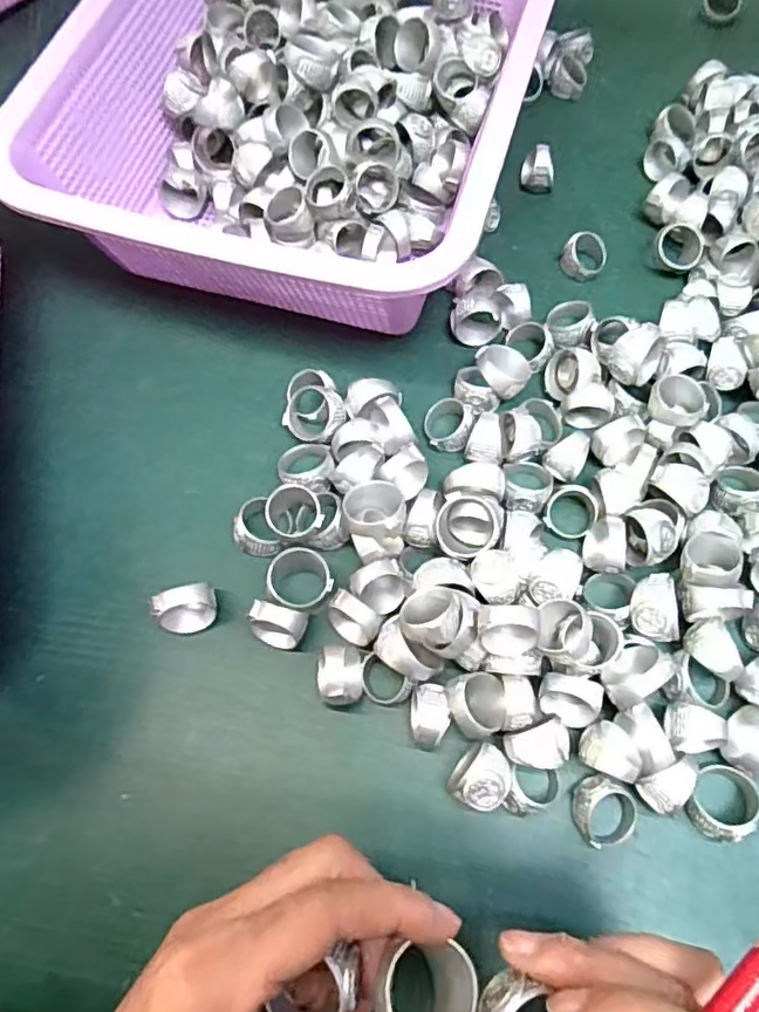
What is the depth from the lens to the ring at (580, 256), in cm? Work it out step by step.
Edge pixels: (583, 230), (583, 281)
Physical span across the line of sight ≈ 2.9 cm
Span in pixels = 281 - 230 = 51 px
Focal length ≈ 680 px
Distance = focal length * physical span / span in pixels = 680 * 2.9 / 51 = 38.7 cm
